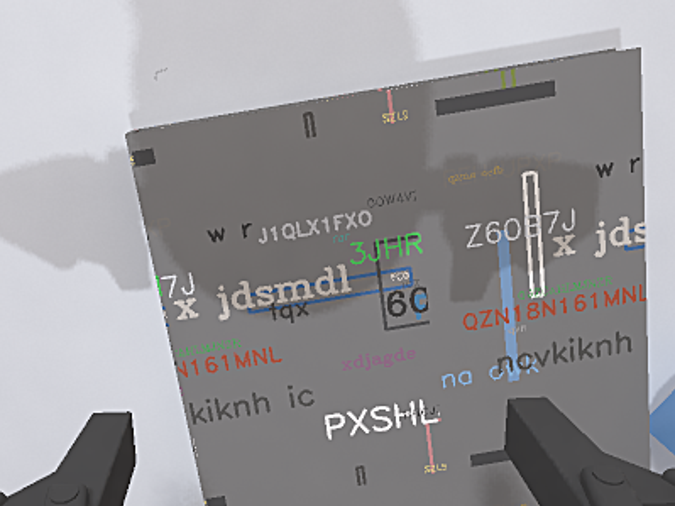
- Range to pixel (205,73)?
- 16.8 cm.
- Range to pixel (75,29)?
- 15.9 cm.
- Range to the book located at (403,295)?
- 18.2 cm.
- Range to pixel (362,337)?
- 18.4 cm.
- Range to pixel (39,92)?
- 16.2 cm.
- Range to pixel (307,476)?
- 19.4 cm.
